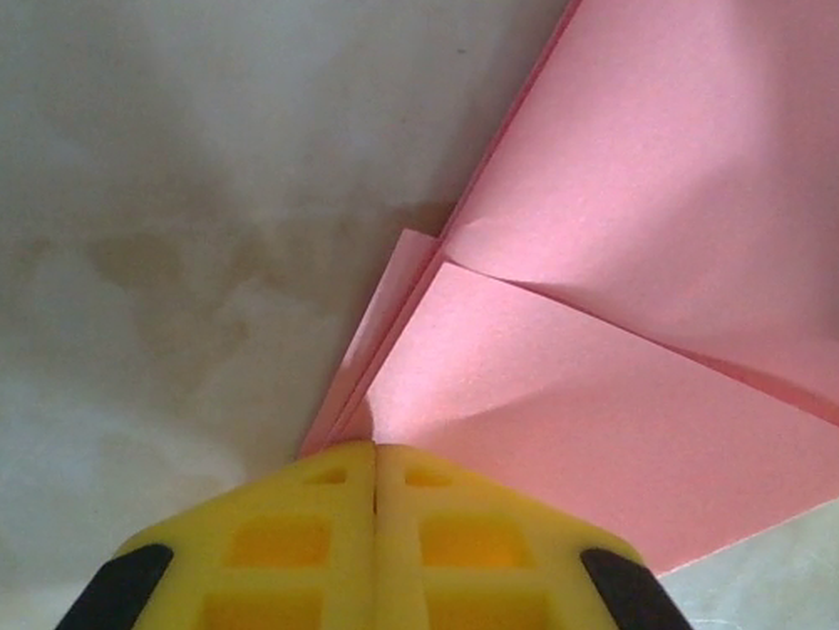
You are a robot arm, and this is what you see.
Should the hand be moved left or right to match up with the pink-red paper at pixel (655, 330)? Tell me briefly.

From the hand's current position, the pink-red paper at pixel (655, 330) is to the right.

How far from the camera would you say the pink-red paper at pixel (655, 330) is? A rough figure will do. Tell me briefly.

The camera is separated from the pink-red paper at pixel (655, 330) by 10 cm.

